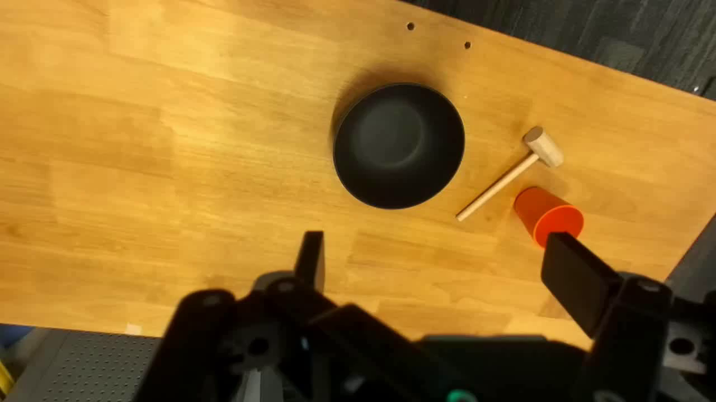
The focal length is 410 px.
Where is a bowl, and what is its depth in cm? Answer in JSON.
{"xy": [397, 187], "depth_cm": 59.8}
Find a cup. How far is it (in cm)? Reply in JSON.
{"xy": [538, 207], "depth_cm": 61.8}
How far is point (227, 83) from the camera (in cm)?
52.5
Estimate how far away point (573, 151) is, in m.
0.631
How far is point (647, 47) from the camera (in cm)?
141.0
